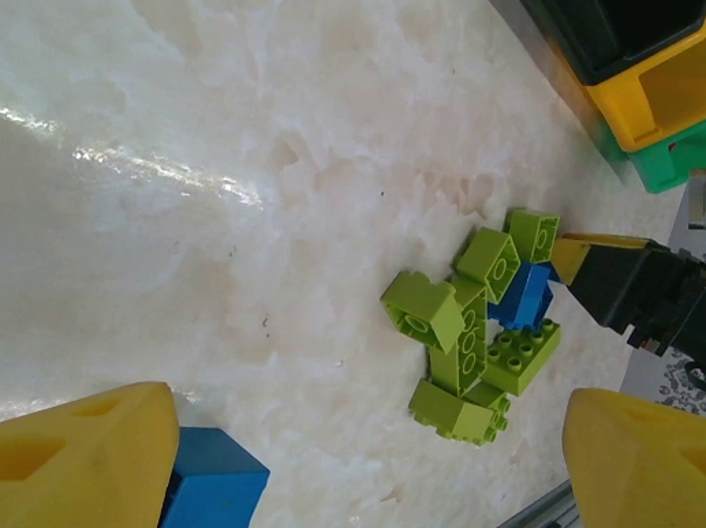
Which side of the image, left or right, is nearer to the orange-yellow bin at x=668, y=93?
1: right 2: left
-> 1
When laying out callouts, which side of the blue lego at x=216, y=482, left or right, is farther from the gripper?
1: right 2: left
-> 2
